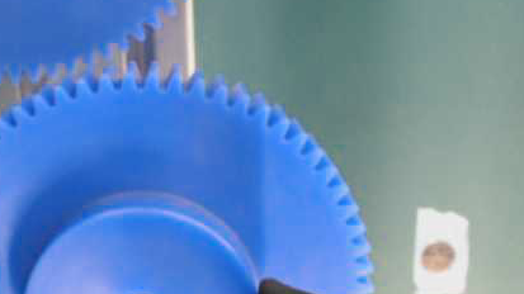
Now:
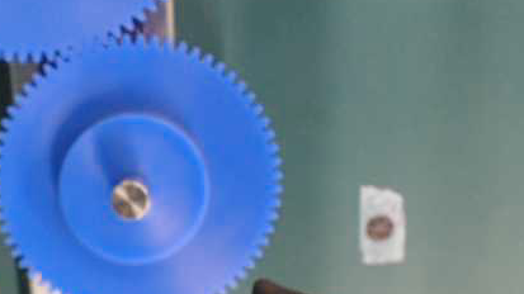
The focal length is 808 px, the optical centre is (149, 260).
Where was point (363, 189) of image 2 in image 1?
[420, 212]
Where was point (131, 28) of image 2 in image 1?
[141, 40]
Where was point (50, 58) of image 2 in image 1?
[33, 81]
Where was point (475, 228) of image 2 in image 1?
out of view
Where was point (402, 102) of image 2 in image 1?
[474, 106]
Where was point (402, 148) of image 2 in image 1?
[471, 163]
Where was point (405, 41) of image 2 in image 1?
[482, 31]
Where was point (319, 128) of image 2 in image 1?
[369, 140]
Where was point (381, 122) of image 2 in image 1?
[446, 131]
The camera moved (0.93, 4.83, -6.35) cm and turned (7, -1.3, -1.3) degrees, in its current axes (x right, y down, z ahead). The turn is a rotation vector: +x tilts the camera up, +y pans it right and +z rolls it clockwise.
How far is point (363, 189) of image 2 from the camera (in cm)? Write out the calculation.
Match in image 1: (420, 212)
Lens distortion: small
Without the rotation = (420, 212) rotated by (-7, 1.3, 1.3) degrees = (441, 317)
Shift in y = 317 − 189 = 128 px
Pixels from centre = 317 − 260 = 57 px
Depth = (focal length × move down − pixels from centre × move ahead) ÷ shift = (808 × 4.83 − 57 × (-6.35)) ÷ 128 = (3902.64 − (-361.95)) ÷ 128 = 4264.59 ÷ 128 = 33.3 cm
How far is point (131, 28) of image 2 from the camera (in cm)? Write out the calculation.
Match in image 1: (141, 40)
Lens distortion: small
Without the rotation = (141, 40) rotated by (-7, 1.3, 1.3) degrees = (163, 143)
Shift in y = 143 − 28 = 115 px
Pixels from centre = 143 − 260 = -117 px
Depth = (focal length × move down − pixels from centre × move ahead) ÷ shift = (808 × 4.83 − (-117) × (-6.35)) ÷ 115 = (3902.64 − 742.95) ÷ 115 = 3159.69 ÷ 115 = 27.5 cm
